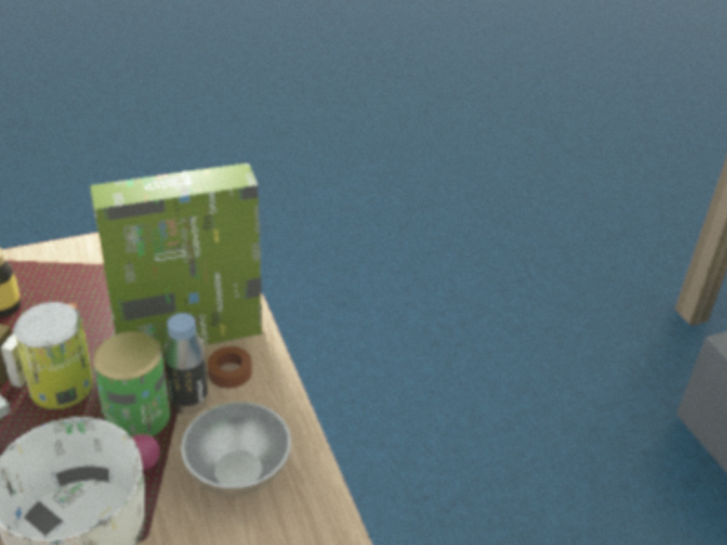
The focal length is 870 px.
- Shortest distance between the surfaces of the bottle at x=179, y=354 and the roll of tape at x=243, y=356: 0.6 in
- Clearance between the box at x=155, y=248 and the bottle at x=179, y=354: 2.6 in
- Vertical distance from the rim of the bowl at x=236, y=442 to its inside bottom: 1.8 in
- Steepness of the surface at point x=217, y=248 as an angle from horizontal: 90°
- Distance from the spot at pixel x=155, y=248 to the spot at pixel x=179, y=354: 5.1 in
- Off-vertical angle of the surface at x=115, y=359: 90°
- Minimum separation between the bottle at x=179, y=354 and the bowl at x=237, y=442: 1.6 in
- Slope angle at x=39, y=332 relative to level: 1°
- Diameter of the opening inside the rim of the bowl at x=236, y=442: 4.4 in
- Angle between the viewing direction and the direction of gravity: 51°
